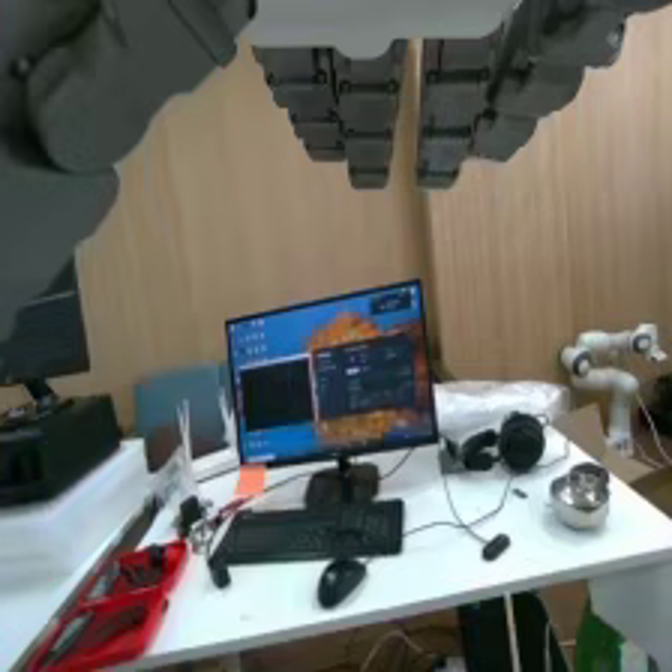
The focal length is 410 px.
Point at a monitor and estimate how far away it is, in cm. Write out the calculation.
Position in the image: (340, 379)
Edge pixels: (236, 392), (430, 372)
Size in the image = sqrt((430 - 236)**2 + (392 - 372)**2) = 195 px
Actual size ~ 53.5 cm
Distance = focal length * actual size / size in the image = 410 * 53.5 / 195 = 112.5 cm
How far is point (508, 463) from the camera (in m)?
1.046
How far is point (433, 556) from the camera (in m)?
0.835
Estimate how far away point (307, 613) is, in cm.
76.5
